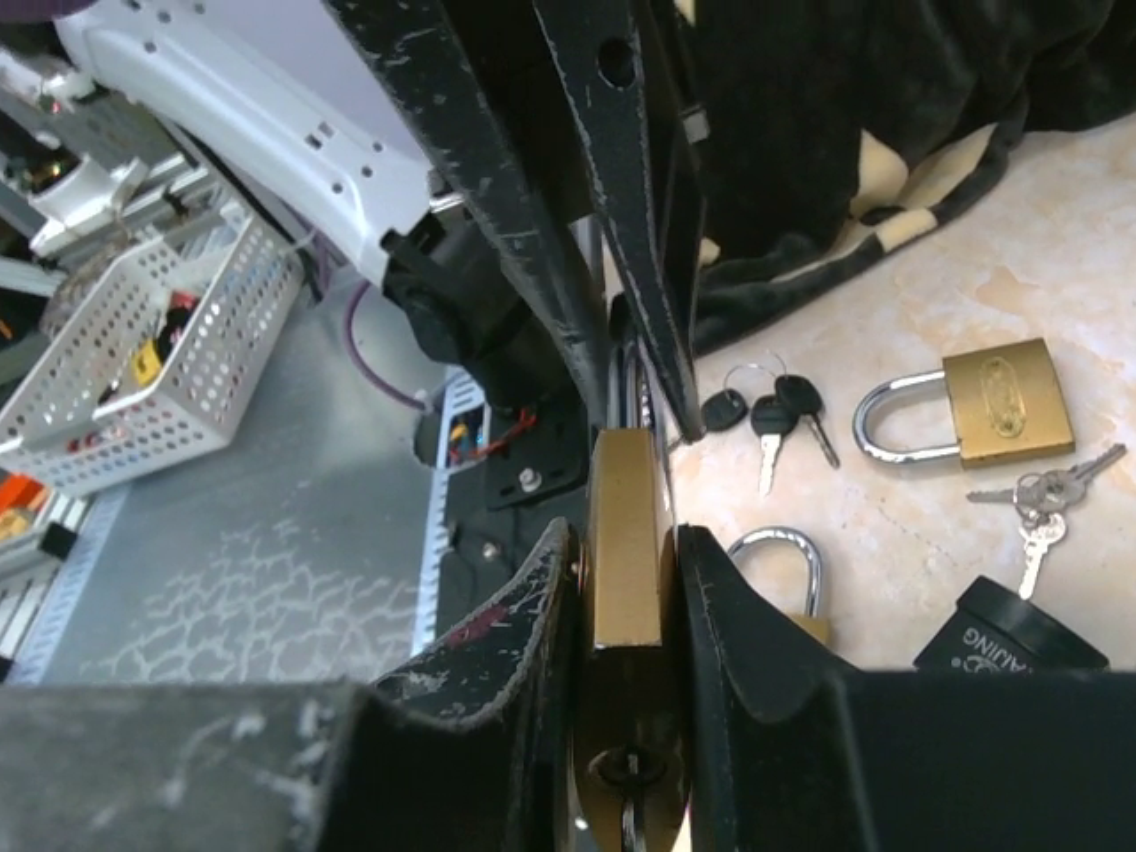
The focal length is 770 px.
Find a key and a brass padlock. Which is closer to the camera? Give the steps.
Key: at (797, 391), depth ≈ 43.4 cm
Brass padlock: at (1000, 380), depth ≈ 37.9 cm
Comparison: 37.9 < 43.4
Closer: brass padlock
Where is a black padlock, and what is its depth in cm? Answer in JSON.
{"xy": [1000, 634], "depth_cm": 29.6}
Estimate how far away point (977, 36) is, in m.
0.427
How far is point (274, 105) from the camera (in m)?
0.399
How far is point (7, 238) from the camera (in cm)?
266.2
